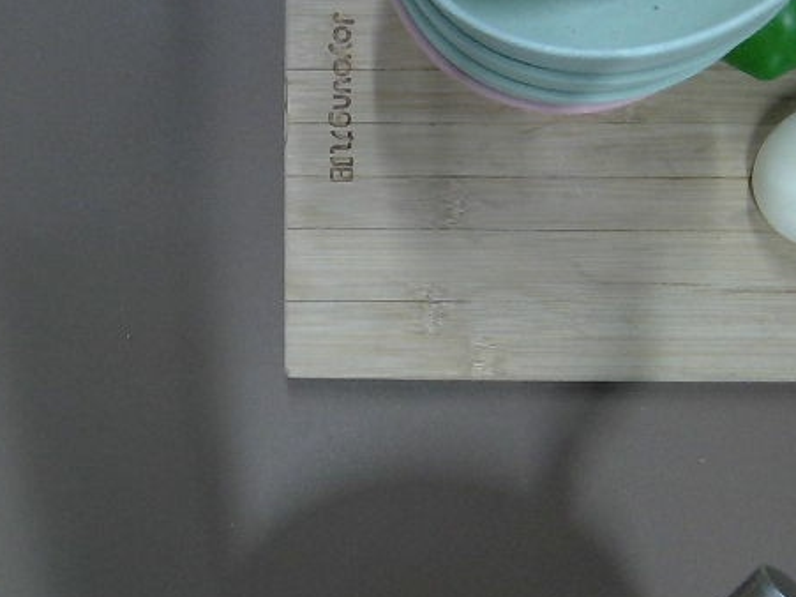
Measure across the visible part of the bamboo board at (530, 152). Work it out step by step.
True size ~ 19.5 cm
Opposite edges: (286, 150), (752, 154)
Apparent size = sqrt((752 - 286)**2 + (154 - 150)**2) = 466 px
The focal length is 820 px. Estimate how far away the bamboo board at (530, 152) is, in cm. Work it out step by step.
Depth = focal length * true size / apparent size = 820 * 19.5 / 466 = 34.3 cm
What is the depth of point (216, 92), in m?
0.36
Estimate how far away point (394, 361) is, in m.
0.35
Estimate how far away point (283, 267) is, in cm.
36.0
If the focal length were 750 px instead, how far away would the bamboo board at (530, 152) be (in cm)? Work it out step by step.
Depth = focal length * true size / apparent size = 750 * 19.5 / 466 = 31.4 cm
